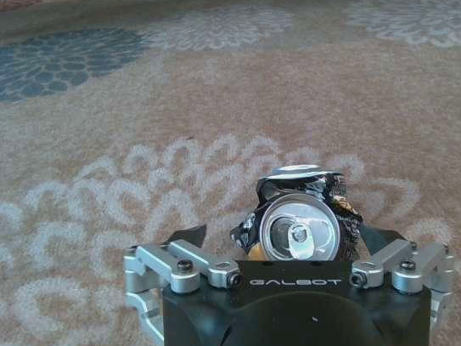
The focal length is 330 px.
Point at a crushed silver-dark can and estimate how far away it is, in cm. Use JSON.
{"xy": [304, 220], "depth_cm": 21.2}
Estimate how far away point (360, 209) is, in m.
0.27
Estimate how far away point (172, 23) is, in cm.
76.0
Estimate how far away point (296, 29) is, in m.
0.66
